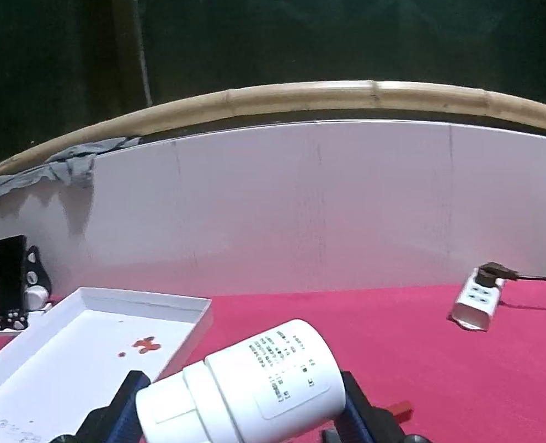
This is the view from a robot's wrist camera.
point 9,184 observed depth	19.4 in.
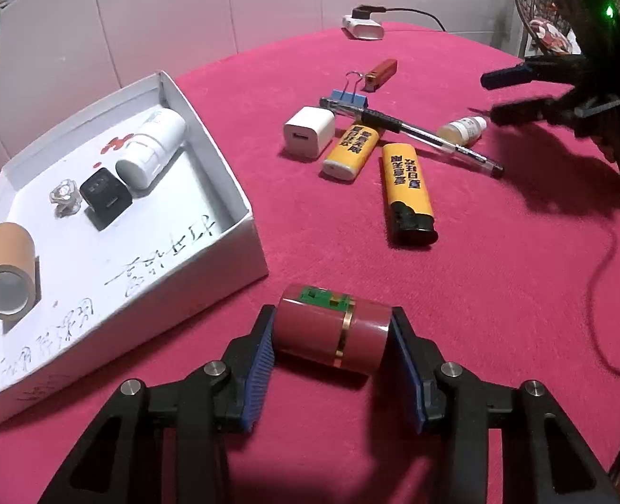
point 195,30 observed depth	12.6 in.
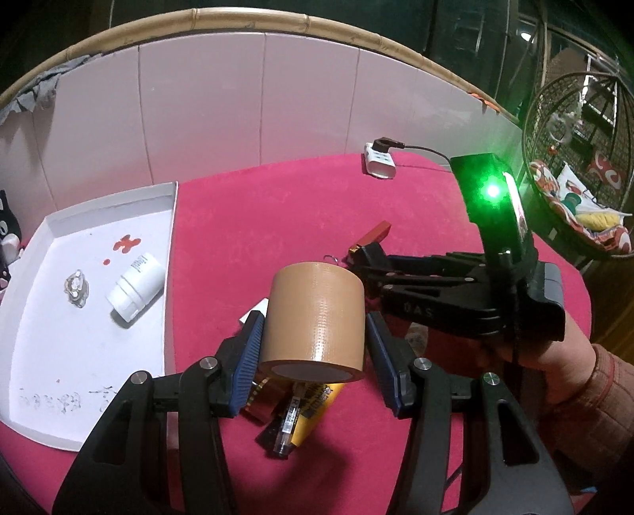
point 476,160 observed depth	4.0 in.
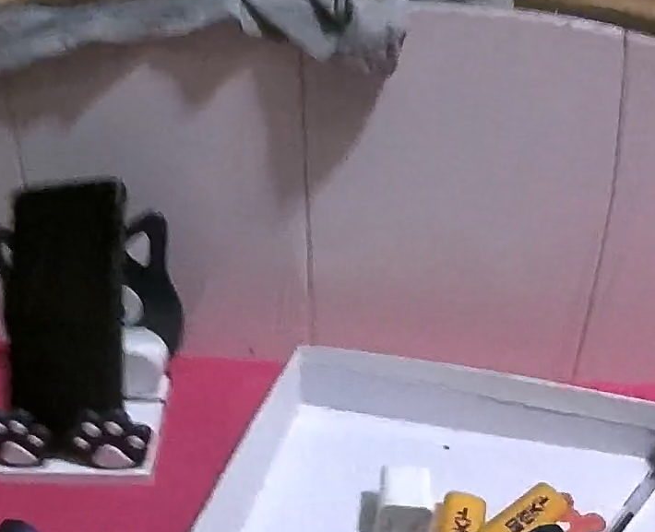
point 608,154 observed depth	13.0 in.
